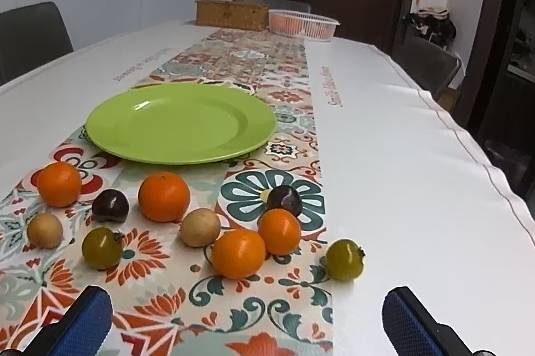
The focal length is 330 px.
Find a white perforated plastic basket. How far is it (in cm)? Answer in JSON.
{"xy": [289, 23], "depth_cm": 104.0}
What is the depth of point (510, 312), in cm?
19.4
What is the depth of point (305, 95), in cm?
52.9
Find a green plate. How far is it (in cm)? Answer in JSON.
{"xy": [169, 122], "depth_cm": 38.3}
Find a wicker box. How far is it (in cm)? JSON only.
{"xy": [214, 13], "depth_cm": 106.7}
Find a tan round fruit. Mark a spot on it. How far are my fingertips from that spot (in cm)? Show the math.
Where the fingertips would meet: pixel (250, 281), depth ≈ 12.9 cm
Tan round fruit: pixel (199, 228), depth ≈ 22.0 cm
Ahead = object depth - fingertip depth = 22.0 - 12.9 = 9.1 cm
Right of the fingertips ≈ -3.3 cm
Down from the fingertips ≈ -1.1 cm
Straight-line distance = √(ahead² + right² + down²) = √(9.1² + (-3.3)² + (-1.1)²) = 9.7 cm
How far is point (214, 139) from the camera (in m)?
0.355
